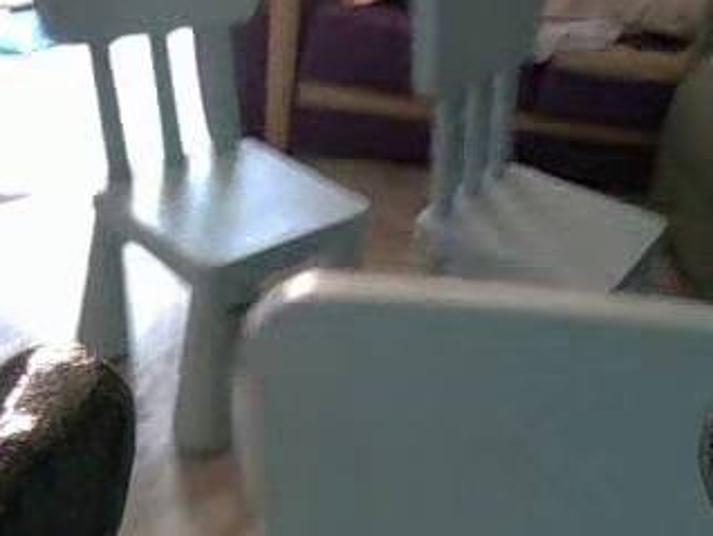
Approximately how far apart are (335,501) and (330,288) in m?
0.102

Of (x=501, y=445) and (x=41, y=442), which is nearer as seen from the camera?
(x=41, y=442)

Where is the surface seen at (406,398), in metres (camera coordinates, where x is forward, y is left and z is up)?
(0.381, -0.022, -0.056)

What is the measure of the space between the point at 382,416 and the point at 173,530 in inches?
25.96

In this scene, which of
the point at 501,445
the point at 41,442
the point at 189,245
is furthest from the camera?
the point at 189,245

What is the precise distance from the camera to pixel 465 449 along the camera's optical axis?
1.279ft

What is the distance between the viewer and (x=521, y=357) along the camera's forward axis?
0.375 meters

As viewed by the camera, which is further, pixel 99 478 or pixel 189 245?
pixel 189 245

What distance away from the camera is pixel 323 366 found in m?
0.376

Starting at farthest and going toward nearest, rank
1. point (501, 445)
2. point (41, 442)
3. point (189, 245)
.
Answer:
1. point (189, 245)
2. point (501, 445)
3. point (41, 442)

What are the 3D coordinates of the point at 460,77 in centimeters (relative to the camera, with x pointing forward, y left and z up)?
(102.7, -11.7, 21.0)

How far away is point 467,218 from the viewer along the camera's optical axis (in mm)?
1120

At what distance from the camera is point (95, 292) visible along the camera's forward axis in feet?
3.794

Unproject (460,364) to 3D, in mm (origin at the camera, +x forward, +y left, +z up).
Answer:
(376, -44, -41)

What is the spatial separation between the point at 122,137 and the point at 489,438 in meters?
0.803

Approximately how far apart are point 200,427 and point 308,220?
27.3 centimetres

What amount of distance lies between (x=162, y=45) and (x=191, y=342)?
35.3 centimetres

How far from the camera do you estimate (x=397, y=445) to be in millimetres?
390

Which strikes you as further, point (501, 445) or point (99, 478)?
point (501, 445)

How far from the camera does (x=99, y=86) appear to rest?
3.446 feet

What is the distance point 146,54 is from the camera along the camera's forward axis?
1088 millimetres

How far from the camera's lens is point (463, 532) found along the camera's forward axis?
16.05 inches

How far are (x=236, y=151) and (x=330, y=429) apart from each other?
2.802 ft
